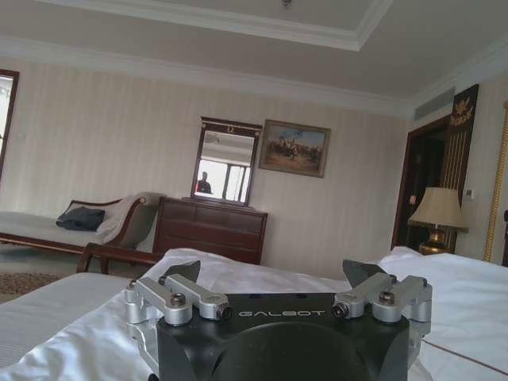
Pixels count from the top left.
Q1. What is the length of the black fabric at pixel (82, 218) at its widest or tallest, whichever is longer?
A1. 17.9 inches.

